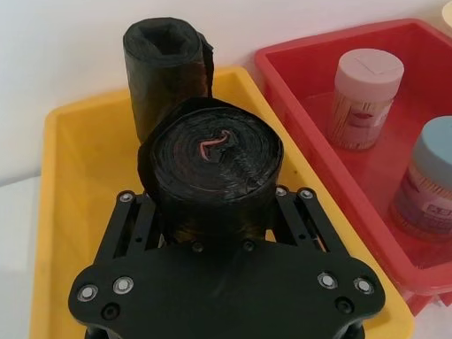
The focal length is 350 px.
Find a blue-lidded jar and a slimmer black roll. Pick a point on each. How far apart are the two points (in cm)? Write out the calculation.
Blue-lidded jar: at (443, 188), depth ~ 21.9 cm
Slimmer black roll: at (170, 67), depth ~ 17.5 cm
Gap across the image ~ 18.1 cm
Depth gap = 21.9 - 17.5 = 4.4 cm
Straight-line distance = sqrt(gap across the image**2 + depth gap**2) = sqrt(18.1**2 + 4.4**2) = 18.6 cm
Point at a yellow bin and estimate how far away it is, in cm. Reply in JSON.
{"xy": [91, 141], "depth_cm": 32.8}
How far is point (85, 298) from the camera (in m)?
0.097
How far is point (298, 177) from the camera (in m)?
0.233
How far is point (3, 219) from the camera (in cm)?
31.5
